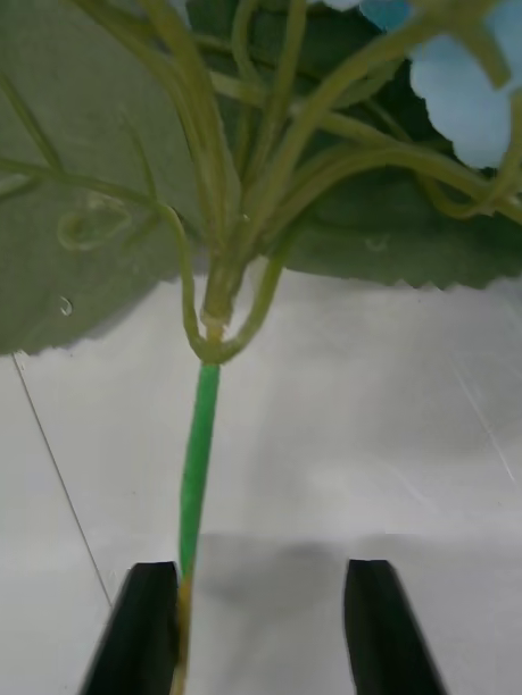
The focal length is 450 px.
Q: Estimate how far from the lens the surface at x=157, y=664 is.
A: 7.3 cm
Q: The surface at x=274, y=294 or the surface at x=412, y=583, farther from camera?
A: the surface at x=412, y=583
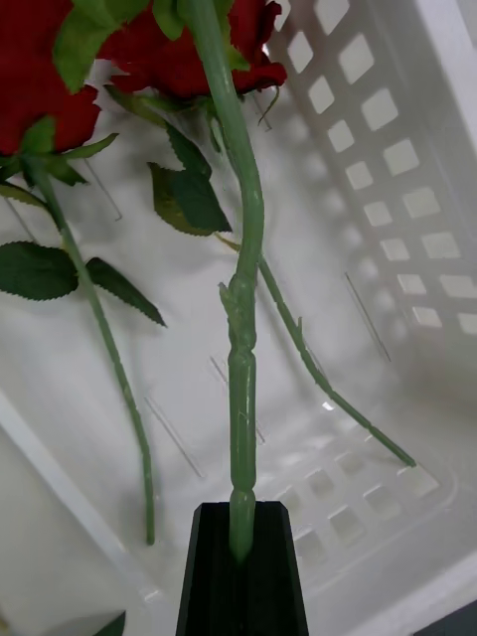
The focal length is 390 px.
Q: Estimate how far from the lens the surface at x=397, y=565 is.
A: 19.3 cm
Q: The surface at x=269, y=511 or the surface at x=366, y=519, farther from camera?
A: the surface at x=366, y=519
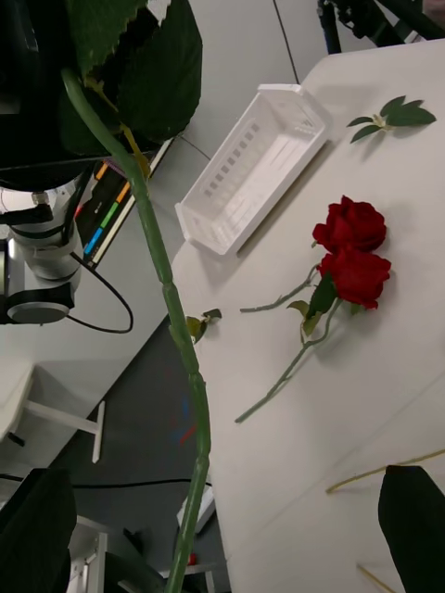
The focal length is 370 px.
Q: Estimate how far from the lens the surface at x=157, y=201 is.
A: 236.5 cm
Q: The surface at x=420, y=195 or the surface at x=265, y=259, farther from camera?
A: the surface at x=265, y=259
